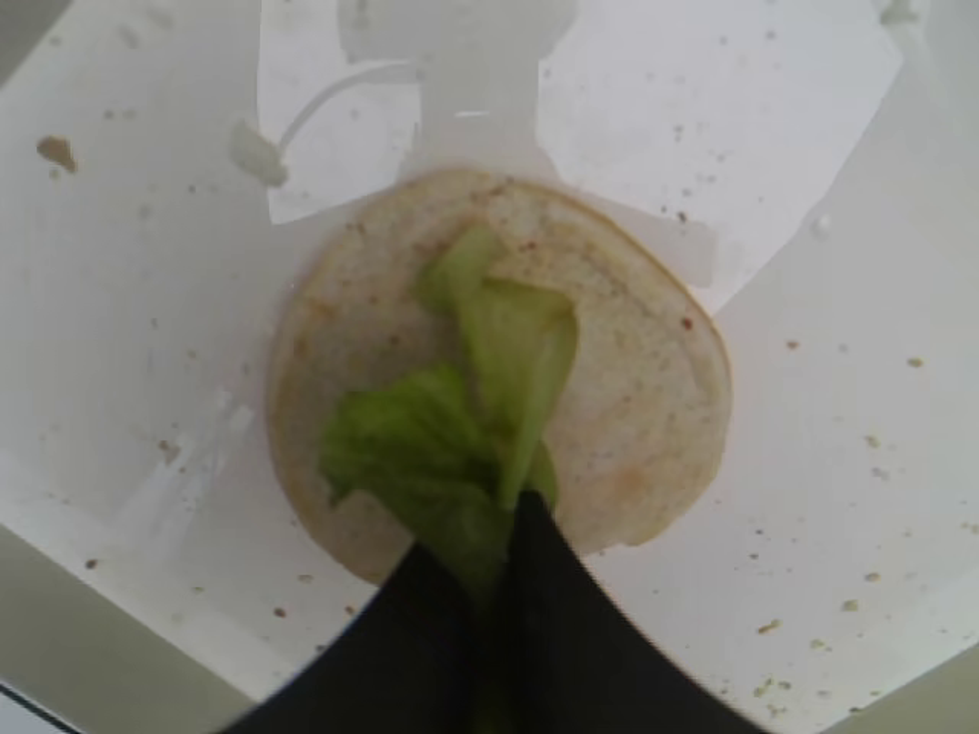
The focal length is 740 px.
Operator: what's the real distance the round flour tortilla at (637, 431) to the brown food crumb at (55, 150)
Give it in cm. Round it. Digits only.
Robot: 12
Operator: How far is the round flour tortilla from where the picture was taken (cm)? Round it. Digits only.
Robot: 15
